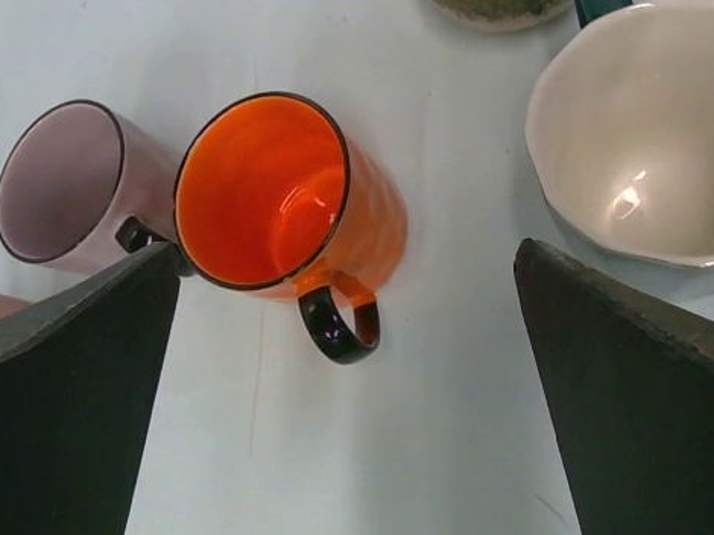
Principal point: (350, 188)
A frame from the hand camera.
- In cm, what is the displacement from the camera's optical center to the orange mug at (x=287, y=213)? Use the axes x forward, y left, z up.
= (32.9, 3.4, -1.4)
